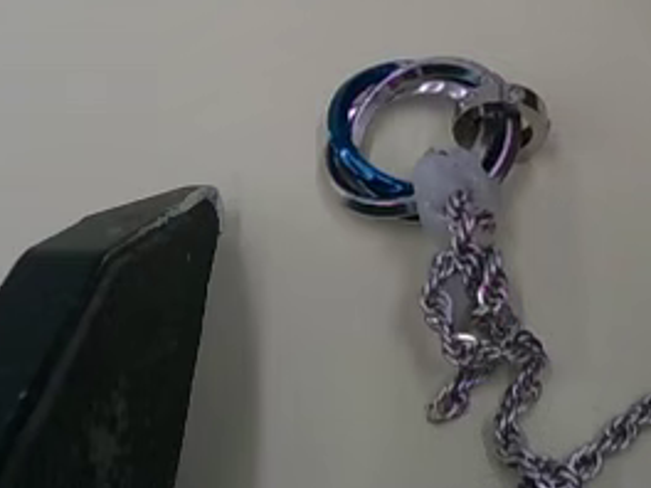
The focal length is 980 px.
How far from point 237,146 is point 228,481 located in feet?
0.13

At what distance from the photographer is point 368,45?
0.12 metres

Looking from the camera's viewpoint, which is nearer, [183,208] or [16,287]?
[16,287]

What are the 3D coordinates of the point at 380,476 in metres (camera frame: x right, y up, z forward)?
(0.005, -0.021, 0.092)

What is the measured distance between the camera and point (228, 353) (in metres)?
0.10

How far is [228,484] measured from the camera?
94 mm

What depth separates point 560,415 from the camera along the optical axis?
0.302 feet

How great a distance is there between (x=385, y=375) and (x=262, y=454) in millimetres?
14

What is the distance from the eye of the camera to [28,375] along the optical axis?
6.7 cm

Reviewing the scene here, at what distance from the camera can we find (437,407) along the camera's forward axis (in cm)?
9.4

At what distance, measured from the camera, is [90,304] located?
2.90 inches

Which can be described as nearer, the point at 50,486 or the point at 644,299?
the point at 50,486

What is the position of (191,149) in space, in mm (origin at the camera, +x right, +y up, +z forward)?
(-15, 11, 117)

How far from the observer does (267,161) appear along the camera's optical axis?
0.375 ft
